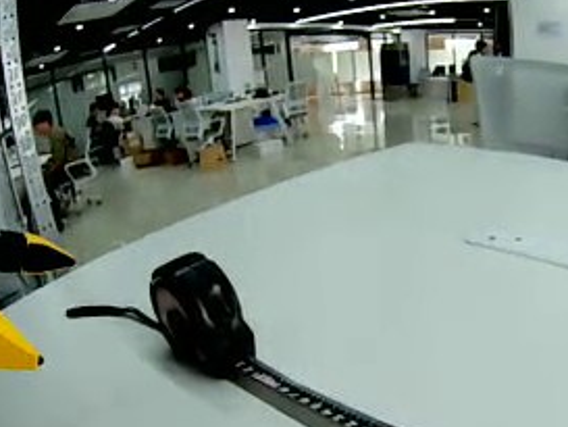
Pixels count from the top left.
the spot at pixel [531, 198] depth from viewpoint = 0.639 metres
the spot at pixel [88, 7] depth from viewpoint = 4.191 metres
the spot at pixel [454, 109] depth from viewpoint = 5.179 metres
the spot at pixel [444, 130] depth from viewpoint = 4.768 metres
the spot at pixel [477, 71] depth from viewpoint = 1.100 metres
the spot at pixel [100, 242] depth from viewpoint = 3.033 metres
